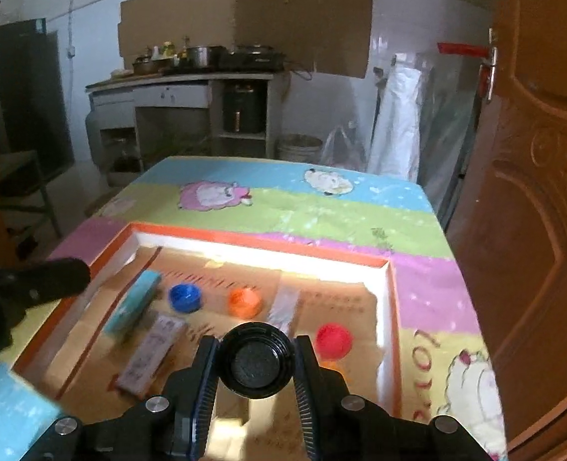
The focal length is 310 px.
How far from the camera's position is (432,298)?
0.307m

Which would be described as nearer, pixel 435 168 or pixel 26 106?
pixel 435 168

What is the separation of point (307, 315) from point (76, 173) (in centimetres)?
263.6

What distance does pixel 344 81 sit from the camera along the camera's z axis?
180.3 centimetres

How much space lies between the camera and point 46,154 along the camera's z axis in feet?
6.819

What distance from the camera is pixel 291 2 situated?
5.214 ft

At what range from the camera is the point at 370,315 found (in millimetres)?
276

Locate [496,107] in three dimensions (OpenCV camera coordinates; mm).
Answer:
(641, -385, 714)

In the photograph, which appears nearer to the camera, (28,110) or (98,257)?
(98,257)

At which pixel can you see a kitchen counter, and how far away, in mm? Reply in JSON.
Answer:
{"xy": [184, 87], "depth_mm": 1482}

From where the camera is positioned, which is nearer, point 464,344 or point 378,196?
point 464,344

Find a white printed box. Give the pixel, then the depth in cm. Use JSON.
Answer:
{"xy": [151, 355], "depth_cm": 21.1}

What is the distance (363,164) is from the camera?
4.558 ft

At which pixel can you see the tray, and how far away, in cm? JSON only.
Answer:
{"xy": [254, 242], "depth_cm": 32.2}

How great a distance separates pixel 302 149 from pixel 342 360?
5.349 ft

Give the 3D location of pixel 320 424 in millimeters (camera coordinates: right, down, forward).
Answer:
(11, 49, 68)

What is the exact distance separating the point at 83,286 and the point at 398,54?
6.877 feet

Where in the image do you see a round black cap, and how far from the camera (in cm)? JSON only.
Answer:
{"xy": [257, 366], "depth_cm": 10.7}

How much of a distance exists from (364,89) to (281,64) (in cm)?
61.8

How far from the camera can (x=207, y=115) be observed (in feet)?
5.216

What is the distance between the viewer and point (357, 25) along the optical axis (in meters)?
1.615
